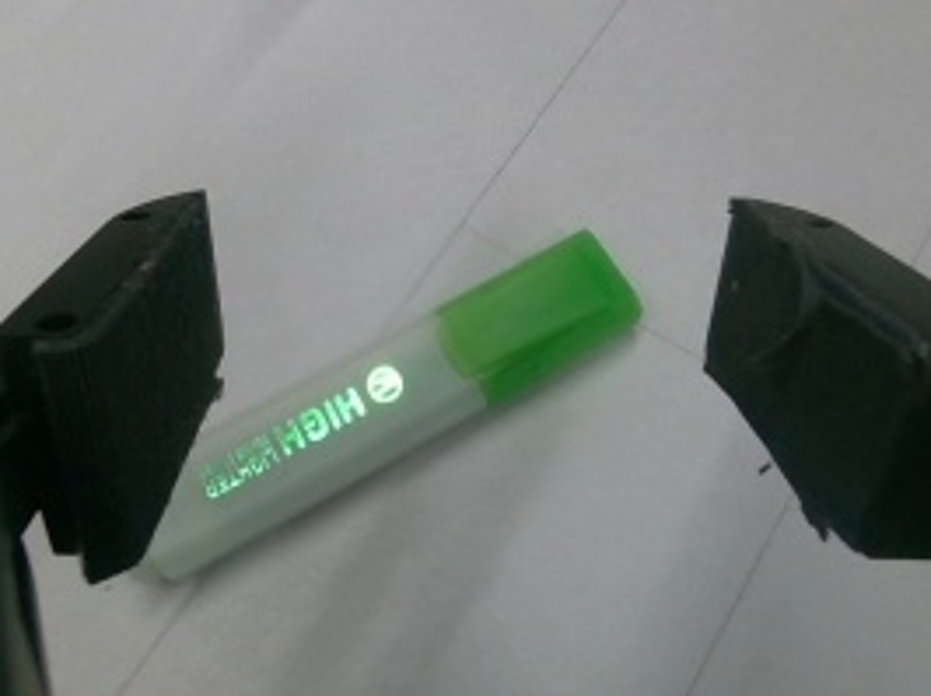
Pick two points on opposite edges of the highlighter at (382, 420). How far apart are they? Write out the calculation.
Physical size ≈ 2.2 cm
Edges: (350, 362), (401, 453)
Apparent size = √((401 - 350)² + (453 - 362)²) = 104 px
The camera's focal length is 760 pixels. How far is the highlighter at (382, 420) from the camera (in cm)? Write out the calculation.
Depth = focal length · physical size / apparent size = 760 · 2.2 / 104 = 16.1 cm
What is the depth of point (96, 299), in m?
0.082
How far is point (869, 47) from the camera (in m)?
0.193
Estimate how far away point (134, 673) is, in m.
0.158
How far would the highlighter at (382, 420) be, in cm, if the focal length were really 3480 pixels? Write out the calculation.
Depth = focal length · physical size / apparent size = 3480 · 2.2 / 104 = 73.6 cm
